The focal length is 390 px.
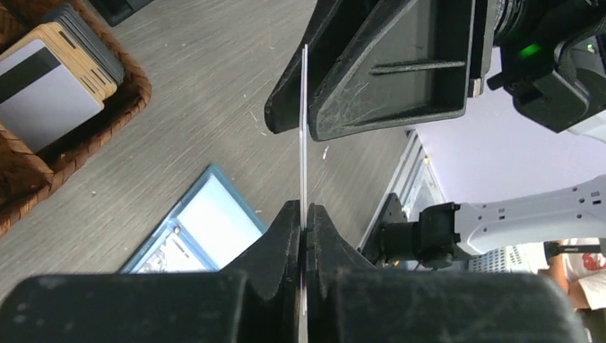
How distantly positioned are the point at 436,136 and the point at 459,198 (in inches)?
6.85

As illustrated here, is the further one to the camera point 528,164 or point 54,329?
point 528,164

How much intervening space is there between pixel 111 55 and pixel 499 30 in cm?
24.9

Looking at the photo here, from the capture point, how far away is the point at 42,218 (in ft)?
0.924

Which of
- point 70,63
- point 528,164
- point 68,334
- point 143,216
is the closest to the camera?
point 68,334

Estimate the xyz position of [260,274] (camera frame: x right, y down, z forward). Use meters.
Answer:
(-0.008, 0.020, 0.078)

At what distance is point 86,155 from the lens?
0.774 feet

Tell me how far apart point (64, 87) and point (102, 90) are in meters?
0.022

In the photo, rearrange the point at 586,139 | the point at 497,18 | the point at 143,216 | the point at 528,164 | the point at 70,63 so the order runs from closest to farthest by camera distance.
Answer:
1. the point at 497,18
2. the point at 70,63
3. the point at 143,216
4. the point at 586,139
5. the point at 528,164

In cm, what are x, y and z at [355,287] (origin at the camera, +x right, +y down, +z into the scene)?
(0.4, 1.0, 3.3)

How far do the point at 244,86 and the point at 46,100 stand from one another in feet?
0.800

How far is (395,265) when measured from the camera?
650mm

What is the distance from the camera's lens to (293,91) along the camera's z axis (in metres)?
0.164

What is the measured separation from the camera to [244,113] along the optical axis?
0.459 meters

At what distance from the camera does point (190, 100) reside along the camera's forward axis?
15.73 inches

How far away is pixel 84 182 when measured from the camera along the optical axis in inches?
12.10

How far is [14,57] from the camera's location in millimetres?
233

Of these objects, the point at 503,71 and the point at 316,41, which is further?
the point at 503,71

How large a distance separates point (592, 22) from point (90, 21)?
1.030 ft

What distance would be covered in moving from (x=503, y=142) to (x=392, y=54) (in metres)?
0.727

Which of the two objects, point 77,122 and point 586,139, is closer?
point 77,122

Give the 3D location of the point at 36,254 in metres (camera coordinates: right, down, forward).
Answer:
(-0.188, 0.059, 0.275)

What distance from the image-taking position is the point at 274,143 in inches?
19.38
